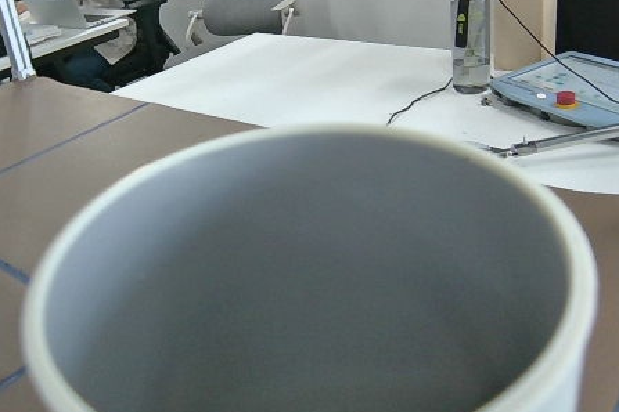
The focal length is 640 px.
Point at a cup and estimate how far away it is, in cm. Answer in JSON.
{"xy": [334, 288], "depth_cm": 14.8}
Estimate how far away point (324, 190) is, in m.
0.139
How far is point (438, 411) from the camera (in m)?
0.141
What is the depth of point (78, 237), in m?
0.114
